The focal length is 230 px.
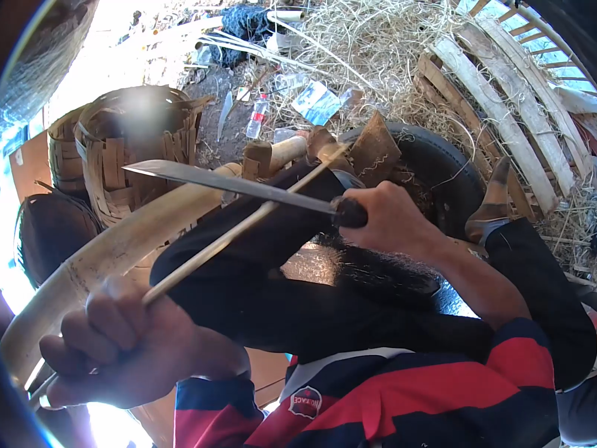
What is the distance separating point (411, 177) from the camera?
0.55m

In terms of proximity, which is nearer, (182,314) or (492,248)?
(182,314)

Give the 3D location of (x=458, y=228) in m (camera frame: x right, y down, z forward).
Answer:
(0.428, 0.013, 0.506)

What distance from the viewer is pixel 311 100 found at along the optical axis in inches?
33.00

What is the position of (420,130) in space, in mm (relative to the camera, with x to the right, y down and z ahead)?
(304, -241, 490)

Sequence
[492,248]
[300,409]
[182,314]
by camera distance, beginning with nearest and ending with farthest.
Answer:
[182,314]
[300,409]
[492,248]

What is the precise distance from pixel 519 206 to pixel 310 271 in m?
0.67

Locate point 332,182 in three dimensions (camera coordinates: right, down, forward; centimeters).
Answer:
(6.5, -8.1, 43.7)

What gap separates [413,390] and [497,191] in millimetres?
465

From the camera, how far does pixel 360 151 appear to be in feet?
1.70

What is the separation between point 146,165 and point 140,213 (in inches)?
6.80

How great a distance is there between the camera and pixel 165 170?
0.22 meters

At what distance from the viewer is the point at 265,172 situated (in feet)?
1.69

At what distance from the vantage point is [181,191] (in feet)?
1.40

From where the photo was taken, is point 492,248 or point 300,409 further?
point 492,248

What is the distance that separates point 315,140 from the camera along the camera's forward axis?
1.814 feet

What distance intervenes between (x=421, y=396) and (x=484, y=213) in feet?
1.51

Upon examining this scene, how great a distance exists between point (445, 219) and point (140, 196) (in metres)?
0.77

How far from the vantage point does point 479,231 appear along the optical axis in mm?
423

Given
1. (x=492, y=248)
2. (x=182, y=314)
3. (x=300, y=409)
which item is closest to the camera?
(x=182, y=314)

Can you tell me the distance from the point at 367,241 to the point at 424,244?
7.1cm

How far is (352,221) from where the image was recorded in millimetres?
264
